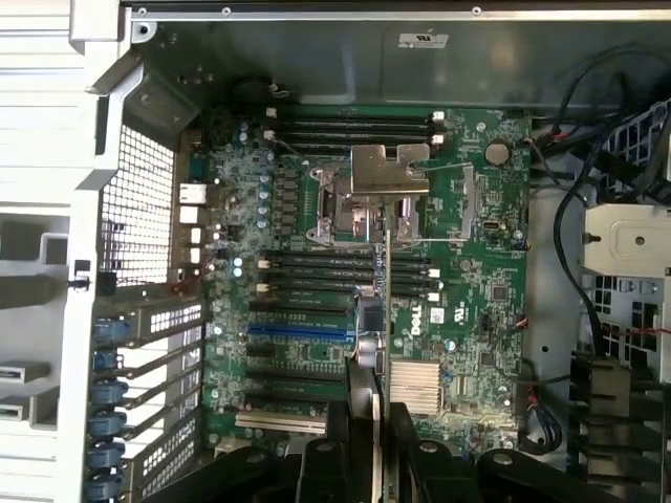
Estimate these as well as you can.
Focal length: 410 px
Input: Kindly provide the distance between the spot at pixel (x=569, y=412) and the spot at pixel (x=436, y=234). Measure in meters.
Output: My estimate is 0.173 m.
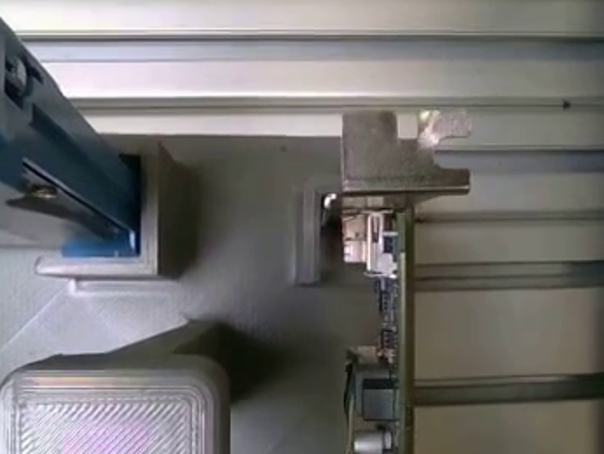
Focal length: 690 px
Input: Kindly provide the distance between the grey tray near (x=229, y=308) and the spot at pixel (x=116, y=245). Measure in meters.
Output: My estimate is 0.048 m.
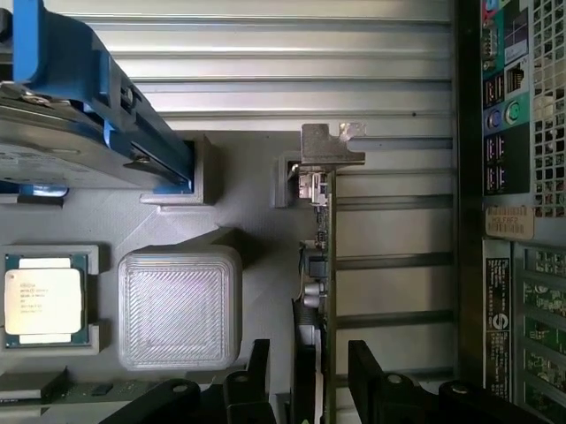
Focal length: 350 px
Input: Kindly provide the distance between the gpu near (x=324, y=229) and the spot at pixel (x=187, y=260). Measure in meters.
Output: My estimate is 0.086 m.
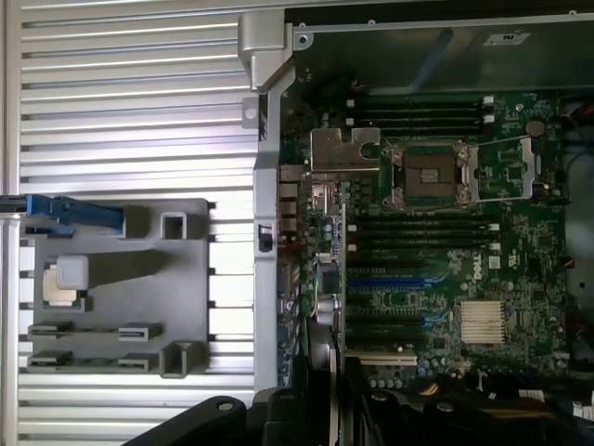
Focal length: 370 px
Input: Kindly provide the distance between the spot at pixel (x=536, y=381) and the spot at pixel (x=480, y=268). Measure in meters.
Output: My estimate is 0.128 m.
